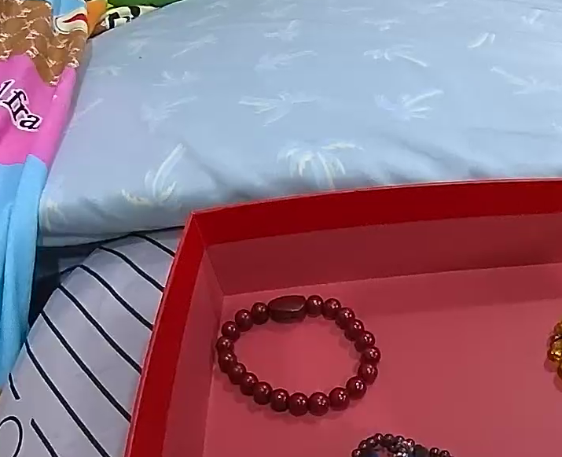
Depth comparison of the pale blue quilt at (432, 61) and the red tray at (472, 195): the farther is the pale blue quilt.
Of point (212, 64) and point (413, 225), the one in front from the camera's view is point (413, 225).
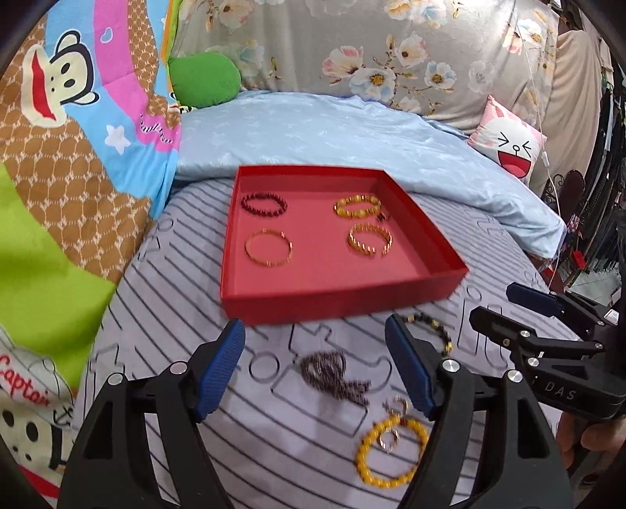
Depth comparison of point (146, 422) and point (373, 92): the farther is point (373, 92).
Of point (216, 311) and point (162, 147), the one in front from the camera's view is point (216, 311).
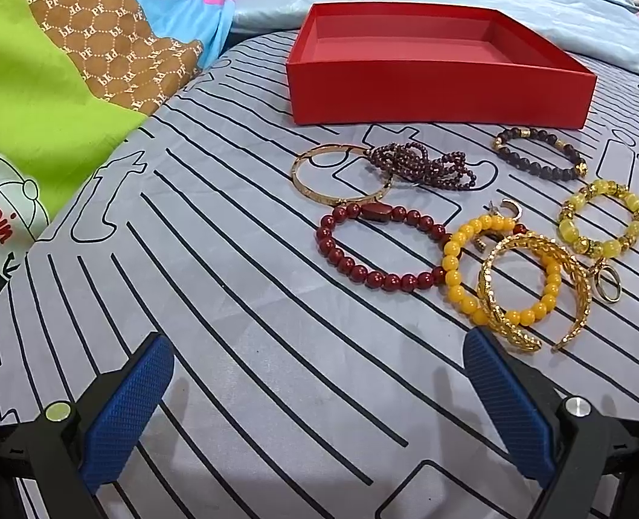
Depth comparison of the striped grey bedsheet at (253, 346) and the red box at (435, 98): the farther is the red box.
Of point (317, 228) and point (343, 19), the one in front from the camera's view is point (317, 228).
